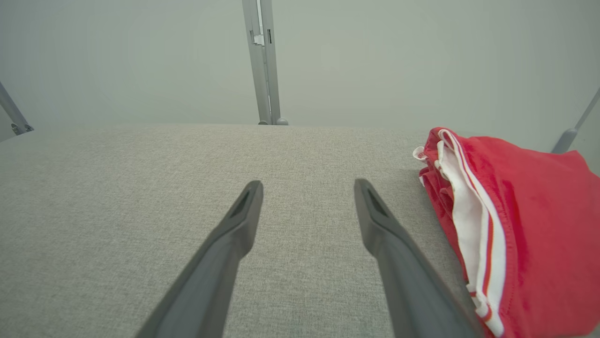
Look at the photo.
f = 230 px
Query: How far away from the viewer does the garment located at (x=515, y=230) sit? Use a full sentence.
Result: The garment located at (x=515, y=230) is at a depth of 6.6 inches.
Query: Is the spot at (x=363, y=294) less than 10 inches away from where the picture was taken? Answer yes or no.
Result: yes
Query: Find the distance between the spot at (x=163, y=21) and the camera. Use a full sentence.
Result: From the look of it, the spot at (x=163, y=21) is 25.3 inches from the camera.
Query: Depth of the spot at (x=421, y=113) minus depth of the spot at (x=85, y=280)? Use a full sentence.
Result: The difference in camera distance, the spot at (x=421, y=113) minus the spot at (x=85, y=280), is 21.1 inches.
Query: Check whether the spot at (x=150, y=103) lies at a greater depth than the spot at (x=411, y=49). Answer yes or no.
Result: yes
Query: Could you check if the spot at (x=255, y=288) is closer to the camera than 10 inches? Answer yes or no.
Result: yes
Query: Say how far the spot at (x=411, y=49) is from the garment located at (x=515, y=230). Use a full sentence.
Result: The 3D distance between the spot at (x=411, y=49) and the garment located at (x=515, y=230) comes to 24.2 inches.
